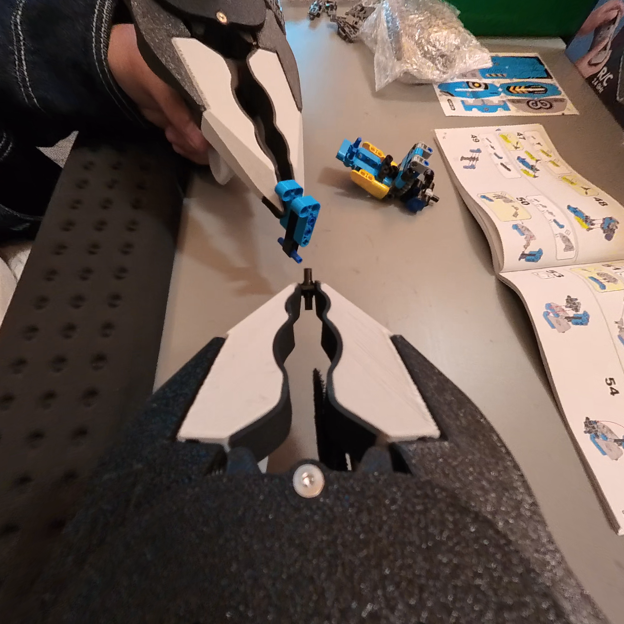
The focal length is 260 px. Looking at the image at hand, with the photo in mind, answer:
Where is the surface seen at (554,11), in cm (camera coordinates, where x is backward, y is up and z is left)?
(-35.6, 40.5, -32.9)

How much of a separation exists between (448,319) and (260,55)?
0.222 m

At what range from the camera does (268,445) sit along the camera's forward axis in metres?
0.073

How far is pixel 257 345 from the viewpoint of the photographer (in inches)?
3.59

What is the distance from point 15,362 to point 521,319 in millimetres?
359

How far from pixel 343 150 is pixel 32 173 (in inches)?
11.80

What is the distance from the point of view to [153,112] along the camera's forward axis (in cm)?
21.1

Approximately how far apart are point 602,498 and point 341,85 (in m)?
0.448

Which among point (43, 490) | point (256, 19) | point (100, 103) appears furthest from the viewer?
point (100, 103)

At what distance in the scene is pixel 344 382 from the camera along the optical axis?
0.254 ft

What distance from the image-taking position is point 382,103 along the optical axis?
31.1cm

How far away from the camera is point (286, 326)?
10.1 centimetres

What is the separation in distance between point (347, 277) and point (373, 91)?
259 millimetres

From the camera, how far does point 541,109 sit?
1.050 feet

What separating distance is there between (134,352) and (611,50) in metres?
0.599

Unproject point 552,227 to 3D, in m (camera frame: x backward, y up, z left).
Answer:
(-0.226, 0.072, -0.207)

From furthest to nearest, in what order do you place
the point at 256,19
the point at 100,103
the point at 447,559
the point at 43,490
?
the point at 100,103 → the point at 256,19 → the point at 43,490 → the point at 447,559

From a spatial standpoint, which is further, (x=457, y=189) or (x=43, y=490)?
(x=457, y=189)

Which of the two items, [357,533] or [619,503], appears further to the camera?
[619,503]

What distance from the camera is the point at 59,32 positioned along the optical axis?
0.185m

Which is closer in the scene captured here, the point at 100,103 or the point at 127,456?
the point at 127,456

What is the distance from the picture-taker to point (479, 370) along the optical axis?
0.648 ft

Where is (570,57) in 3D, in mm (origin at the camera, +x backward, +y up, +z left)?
(-363, 349, -355)
